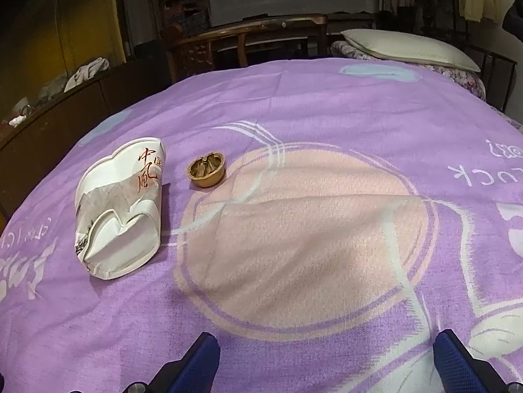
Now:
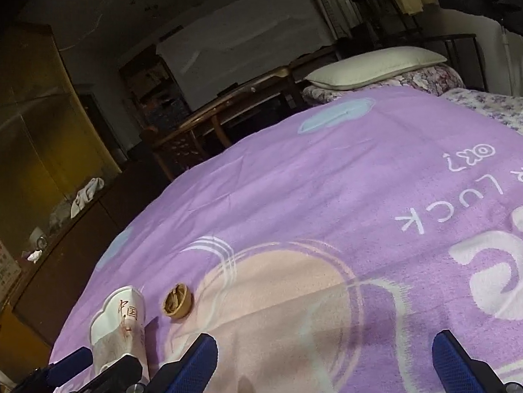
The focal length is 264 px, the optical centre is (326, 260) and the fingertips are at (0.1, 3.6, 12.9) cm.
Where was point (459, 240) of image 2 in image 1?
[499, 201]
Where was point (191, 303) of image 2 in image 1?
[223, 176]
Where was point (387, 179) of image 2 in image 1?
[441, 137]
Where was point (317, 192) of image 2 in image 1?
[375, 122]
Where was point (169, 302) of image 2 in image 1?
[194, 170]
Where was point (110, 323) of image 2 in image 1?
[118, 172]
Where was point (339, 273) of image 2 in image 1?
[405, 187]
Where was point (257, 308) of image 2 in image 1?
[320, 194]
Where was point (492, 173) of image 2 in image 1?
out of view
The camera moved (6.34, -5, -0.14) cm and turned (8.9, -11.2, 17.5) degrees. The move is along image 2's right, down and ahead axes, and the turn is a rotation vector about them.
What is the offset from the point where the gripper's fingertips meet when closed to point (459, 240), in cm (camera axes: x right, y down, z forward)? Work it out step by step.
Same point in image 1: (499, 201)
Lens distortion: too large to triangulate
Depth ≈ 14.5 cm
Right of the camera ≈ 8.0 cm
Down from the camera ≈ -1.2 cm
From the fingertips = (right, down, depth) − fingertips = (8.0, -1.2, 14.5) − (0.1, 3.6, 12.9) = (7.9, -4.8, 1.6) cm
Between the fingers? no
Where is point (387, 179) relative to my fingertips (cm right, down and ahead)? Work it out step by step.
Same point in image 1: (441, 137)
Lens distortion: too large to triangulate
Depth ≈ 21.7 cm
Right of the camera ≈ 5.3 cm
Down from the camera ≈ -7.0 cm
From the fingertips = (right, down, depth) − fingertips = (5.3, -7.0, 21.7) − (0.1, 3.6, 12.9) = (5.2, -10.6, 8.8) cm
Between the fingers? no
